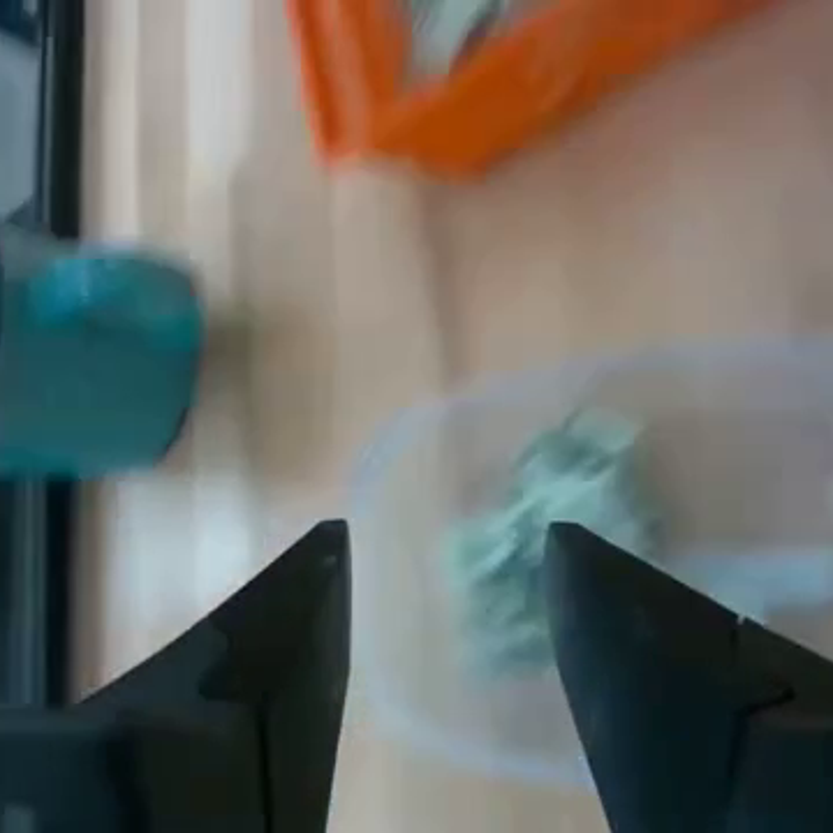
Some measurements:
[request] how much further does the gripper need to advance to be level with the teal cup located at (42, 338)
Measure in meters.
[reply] 0.174 m
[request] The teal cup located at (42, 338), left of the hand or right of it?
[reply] Left
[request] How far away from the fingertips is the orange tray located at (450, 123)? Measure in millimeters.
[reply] 158 mm
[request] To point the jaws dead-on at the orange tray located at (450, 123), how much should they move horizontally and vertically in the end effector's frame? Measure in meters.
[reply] 0.010 m right, 0.063 m up
